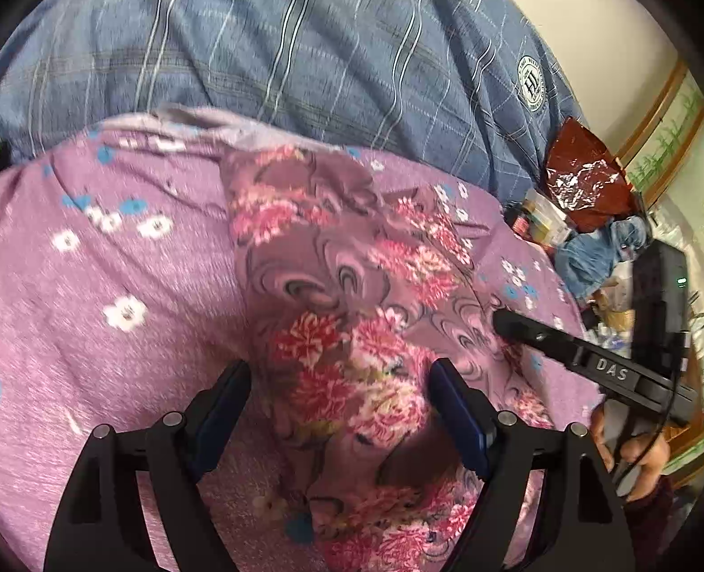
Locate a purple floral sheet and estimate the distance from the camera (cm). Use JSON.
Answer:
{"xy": [107, 272], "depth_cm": 11.7}

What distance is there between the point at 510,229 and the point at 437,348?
0.496m

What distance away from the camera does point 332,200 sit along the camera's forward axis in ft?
0.562

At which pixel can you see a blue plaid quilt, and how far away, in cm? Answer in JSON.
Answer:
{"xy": [308, 62], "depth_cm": 22.3}

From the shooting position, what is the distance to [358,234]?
0.160 metres

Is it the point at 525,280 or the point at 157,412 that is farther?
the point at 525,280

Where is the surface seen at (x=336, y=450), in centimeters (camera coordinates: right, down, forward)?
(-0.5, 5.9, 8.7)

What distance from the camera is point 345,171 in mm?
181

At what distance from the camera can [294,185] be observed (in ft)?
0.537

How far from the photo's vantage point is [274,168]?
0.538 feet

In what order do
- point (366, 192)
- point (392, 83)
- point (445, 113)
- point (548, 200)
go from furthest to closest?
point (548, 200), point (445, 113), point (392, 83), point (366, 192)

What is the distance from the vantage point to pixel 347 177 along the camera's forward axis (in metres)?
0.180

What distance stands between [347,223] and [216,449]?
0.444 feet

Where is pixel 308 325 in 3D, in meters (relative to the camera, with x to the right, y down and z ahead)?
(-0.017, 0.016, 0.109)

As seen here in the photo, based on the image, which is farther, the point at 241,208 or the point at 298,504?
the point at 241,208

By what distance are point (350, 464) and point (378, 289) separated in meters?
0.083

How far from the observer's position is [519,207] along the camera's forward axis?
0.546 m

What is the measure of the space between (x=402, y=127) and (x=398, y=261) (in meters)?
0.250

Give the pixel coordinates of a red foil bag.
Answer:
(582, 174)

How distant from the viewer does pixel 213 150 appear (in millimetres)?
191
